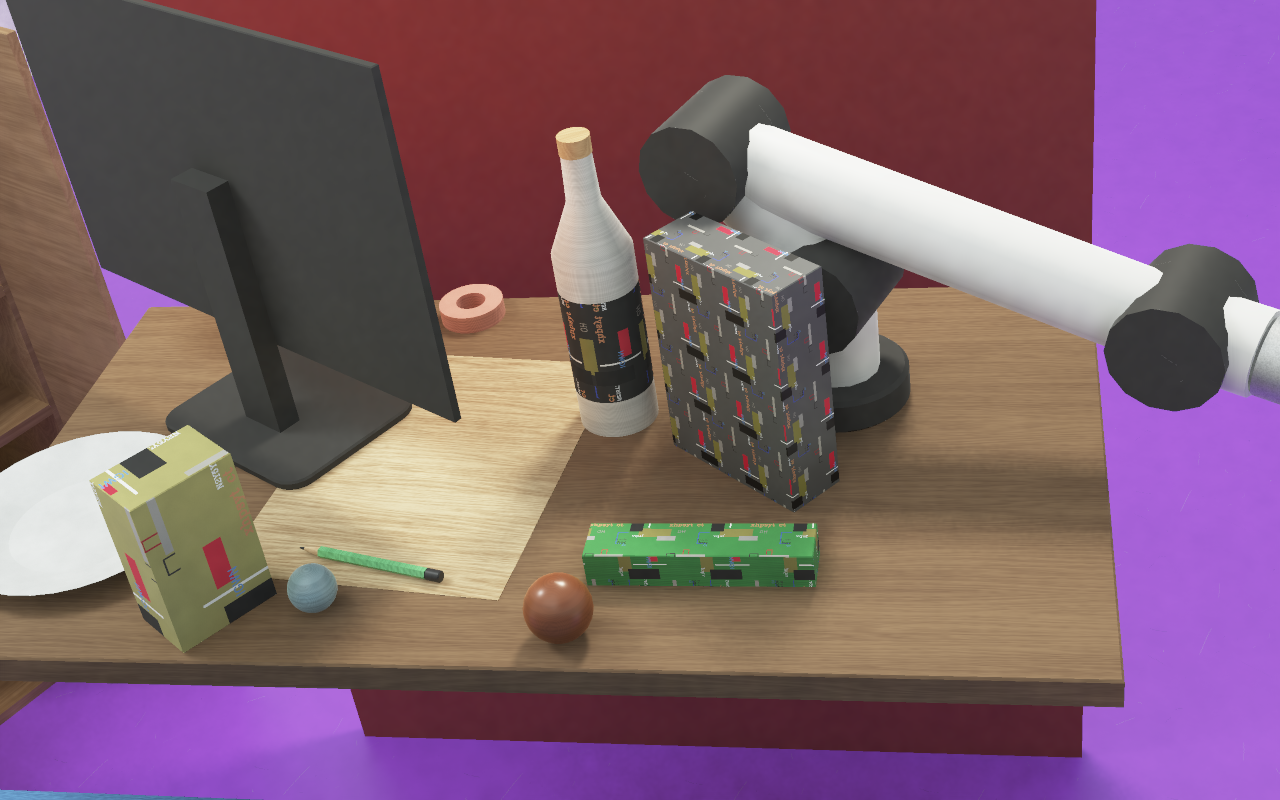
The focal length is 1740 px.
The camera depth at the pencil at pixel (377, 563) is 1.5 m.
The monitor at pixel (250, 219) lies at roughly 1.6 m from the camera.
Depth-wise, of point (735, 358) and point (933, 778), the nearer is point (735, 358).
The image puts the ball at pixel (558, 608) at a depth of 1.4 m.
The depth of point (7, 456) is 2.9 m.
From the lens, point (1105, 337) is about 1.5 m away.
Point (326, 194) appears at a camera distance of 1.5 m.
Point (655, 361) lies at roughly 1.8 m from the camera.
